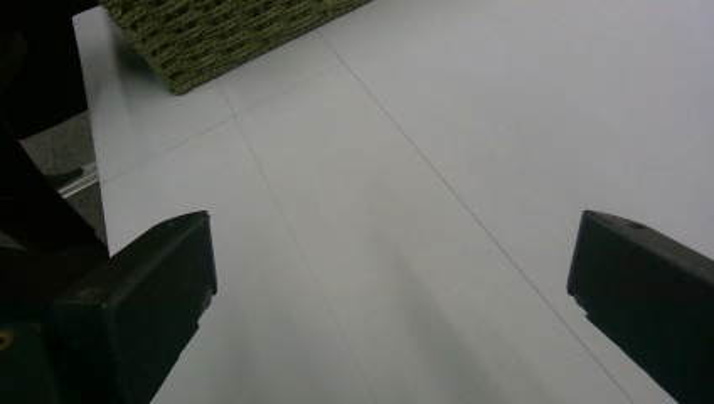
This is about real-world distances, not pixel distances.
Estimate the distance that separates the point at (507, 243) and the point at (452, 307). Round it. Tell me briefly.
Roughly 4 cm.
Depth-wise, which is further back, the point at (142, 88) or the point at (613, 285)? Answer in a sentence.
The point at (142, 88) is the more distant one.
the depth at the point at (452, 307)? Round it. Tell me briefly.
18 cm.
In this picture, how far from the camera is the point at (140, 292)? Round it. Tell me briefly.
Around 6 cm.
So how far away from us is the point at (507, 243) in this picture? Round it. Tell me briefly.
19 cm or so.
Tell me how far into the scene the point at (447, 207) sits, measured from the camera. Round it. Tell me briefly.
Approximately 20 cm.
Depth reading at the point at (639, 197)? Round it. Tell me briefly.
Roughly 19 cm.
